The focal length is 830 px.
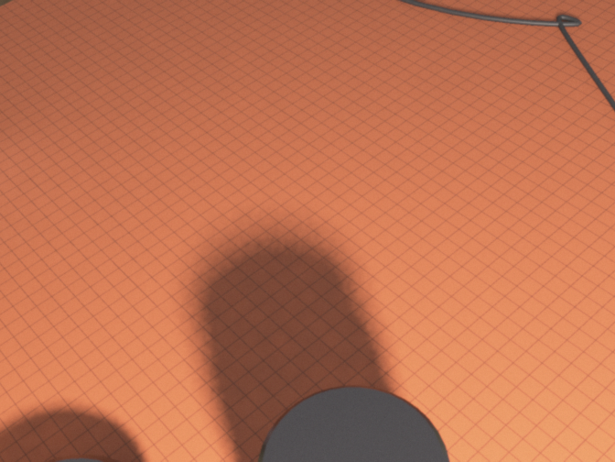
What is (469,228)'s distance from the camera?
0.47 metres

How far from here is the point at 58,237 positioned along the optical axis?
0.49m

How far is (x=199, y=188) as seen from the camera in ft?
1.68

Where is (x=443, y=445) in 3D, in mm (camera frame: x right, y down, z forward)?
(45, 71, 278)

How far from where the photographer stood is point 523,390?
1.311 feet

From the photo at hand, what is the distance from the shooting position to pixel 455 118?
0.54m

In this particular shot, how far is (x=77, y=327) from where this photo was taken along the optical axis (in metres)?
0.45

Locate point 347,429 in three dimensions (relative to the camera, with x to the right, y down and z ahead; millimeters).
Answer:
(13, 67, 283)

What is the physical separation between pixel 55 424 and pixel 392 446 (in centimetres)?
20.0

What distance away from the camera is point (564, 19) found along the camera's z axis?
23.61 inches

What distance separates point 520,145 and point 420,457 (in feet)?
0.95

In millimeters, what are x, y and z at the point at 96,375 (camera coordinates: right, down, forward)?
(-108, 74, 424)

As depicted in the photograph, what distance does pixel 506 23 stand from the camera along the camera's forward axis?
605mm

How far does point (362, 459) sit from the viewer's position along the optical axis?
27.5cm
